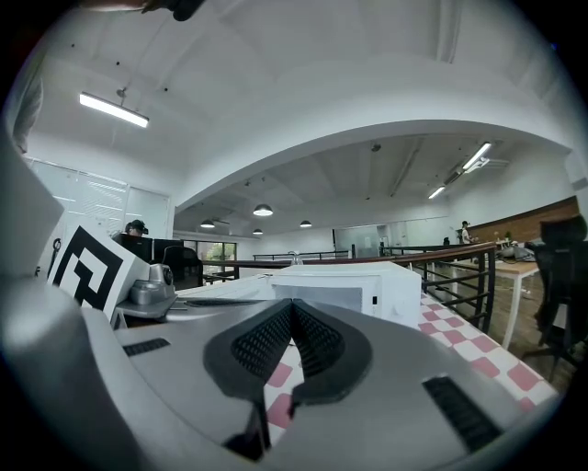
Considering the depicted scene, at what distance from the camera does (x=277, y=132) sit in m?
1.472

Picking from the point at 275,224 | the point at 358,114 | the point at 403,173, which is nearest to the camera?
the point at 358,114

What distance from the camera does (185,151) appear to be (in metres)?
2.606

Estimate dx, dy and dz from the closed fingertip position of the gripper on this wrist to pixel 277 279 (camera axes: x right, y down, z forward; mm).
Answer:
(-51, 90, 321)

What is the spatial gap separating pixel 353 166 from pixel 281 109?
9.244 feet

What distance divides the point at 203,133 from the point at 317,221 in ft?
16.322

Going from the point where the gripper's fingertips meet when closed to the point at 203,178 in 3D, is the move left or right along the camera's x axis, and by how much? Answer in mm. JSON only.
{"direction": "left", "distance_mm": 1635}

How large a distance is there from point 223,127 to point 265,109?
104.3 centimetres

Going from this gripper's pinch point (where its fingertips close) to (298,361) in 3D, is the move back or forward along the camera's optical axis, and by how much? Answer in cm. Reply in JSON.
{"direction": "forward", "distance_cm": 21.6}

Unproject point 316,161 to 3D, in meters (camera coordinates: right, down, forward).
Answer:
(0.560, -1.906, 3.367)

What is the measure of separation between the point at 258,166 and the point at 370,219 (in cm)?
504.4

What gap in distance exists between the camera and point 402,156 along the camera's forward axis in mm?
2910

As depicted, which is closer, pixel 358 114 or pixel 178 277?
pixel 178 277

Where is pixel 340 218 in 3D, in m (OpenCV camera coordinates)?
(1.910, -0.664, 5.671)

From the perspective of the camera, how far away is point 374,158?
3.190 metres

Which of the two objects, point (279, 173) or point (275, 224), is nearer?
point (279, 173)

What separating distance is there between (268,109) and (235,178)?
1169 millimetres

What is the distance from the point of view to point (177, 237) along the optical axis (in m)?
4.342

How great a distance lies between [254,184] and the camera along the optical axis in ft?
12.938

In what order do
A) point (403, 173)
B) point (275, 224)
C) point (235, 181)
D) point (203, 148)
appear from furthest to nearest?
point (275, 224) > point (403, 173) > point (203, 148) > point (235, 181)

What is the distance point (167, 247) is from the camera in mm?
856

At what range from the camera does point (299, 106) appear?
1.391m

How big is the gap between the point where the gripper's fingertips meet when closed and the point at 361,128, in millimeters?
1529

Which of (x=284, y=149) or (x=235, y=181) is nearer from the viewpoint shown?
(x=284, y=149)

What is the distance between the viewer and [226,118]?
2.093m

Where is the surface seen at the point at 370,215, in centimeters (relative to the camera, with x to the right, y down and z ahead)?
(307.6, -75.3, 521.5)

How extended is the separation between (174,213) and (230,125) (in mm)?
2170
